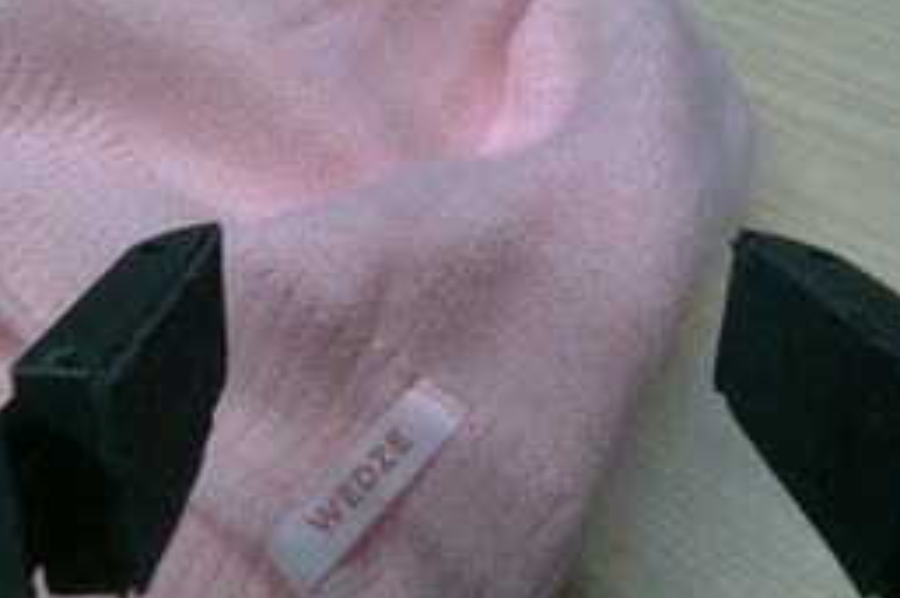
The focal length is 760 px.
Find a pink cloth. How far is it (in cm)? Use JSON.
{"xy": [386, 71], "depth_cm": 17.4}
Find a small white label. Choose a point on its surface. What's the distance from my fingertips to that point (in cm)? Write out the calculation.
Where the fingertips would meet: at (458, 260), depth ≈ 11.2 cm
Small white label: at (400, 442), depth ≈ 12.9 cm
Ahead = object depth - fingertip depth = 12.9 - 11.2 = 1.7 cm
Right of the fingertips ≈ -0.8 cm
Down from the fingertips ≈ 3.2 cm
Total distance = √(ahead² + right² + down²) = √(1.7² + (-0.8)² + 3.2²) = 3.7 cm
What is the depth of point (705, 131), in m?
0.153
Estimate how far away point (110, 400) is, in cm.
6.5
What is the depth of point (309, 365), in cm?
13.4
